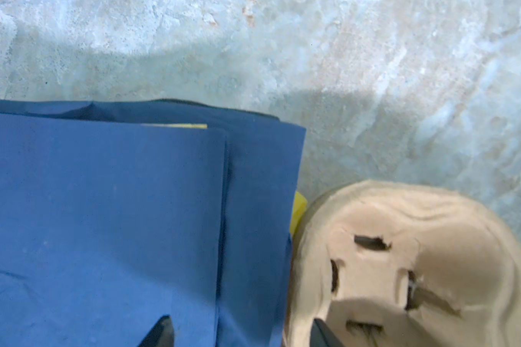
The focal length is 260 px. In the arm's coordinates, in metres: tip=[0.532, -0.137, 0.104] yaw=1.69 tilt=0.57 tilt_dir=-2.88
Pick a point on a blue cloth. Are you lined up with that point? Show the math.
Blue cloth: at (50, 224)
Where the gripper would land: (241, 311)
Error right in the picture ≈ -0.104 m
Error up in the picture ≈ 0.033 m
Picture right, in the arm's axes = (cos(yaw), sin(yaw)) = (cos(1.69), sin(1.69)) = (-0.119, 0.993)
Picture up, in the arm's axes = (-sin(yaw), cos(yaw)) = (-0.993, -0.119)
Move = error right × picture right + error up × picture up = -0.104 × (-0.119, 0.993) + 0.033 × (-0.993, -0.119) = (-0.020, -0.107) m
Target = tip + move = (0.532, -0.137) + (-0.020, -0.107) = (0.512, -0.244) m
Length of the move = √((-0.020)² + (-0.107)²) = 0.109 m
Lined up (within 0.02 m)? 0.109 ≥ 0.02, so no
